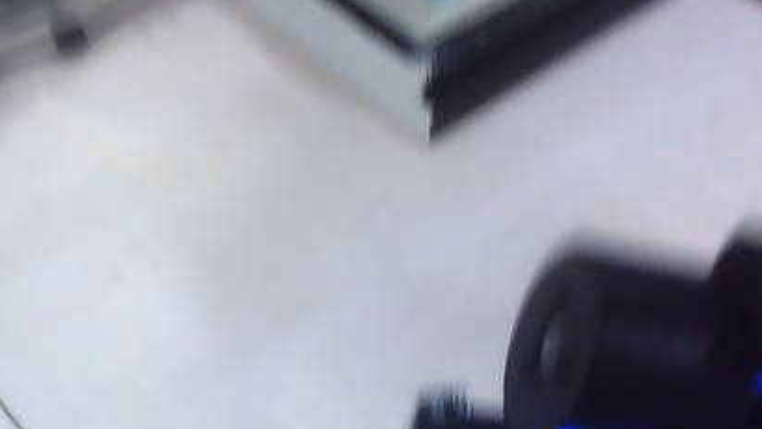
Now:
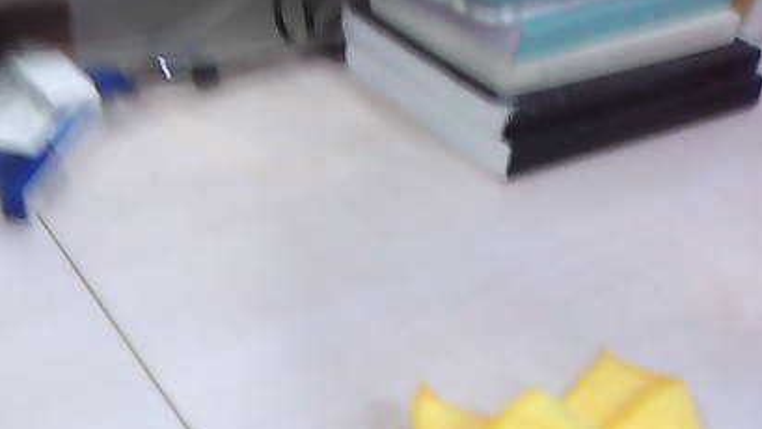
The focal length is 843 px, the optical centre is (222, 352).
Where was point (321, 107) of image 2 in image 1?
[212, 62]
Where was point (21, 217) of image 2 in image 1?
out of view
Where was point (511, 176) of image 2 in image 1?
[436, 134]
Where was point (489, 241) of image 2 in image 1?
[419, 239]
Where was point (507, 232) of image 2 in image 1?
[438, 222]
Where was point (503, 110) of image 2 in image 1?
[421, 70]
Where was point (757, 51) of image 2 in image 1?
out of view
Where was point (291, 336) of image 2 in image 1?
[221, 419]
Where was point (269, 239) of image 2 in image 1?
[179, 280]
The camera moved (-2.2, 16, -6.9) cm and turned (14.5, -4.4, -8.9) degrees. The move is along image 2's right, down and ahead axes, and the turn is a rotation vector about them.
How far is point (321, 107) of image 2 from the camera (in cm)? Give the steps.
Same point in image 1: (212, 62)
Lens distortion: small
Corrected for the turn = (212, 62) rotated by (-14.5, 4.4, 8.9) degrees = (303, 291)
Parallax in y = 291 - 107 = 184 px
Pixels from centre = 291 - 352 = -61 px
Depth = (focal length * move down - pixels from centre * move ahead) / parallax = (843 * 16 - (-61) * (-6.9)) / 184 = (13488 - 420.9) / 184 = 13067.1 / 184 = 71.0 cm
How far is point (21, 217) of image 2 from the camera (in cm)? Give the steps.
Same point in image 1: out of view, so can't triangulate
Estimated depth ~ 56.6 cm
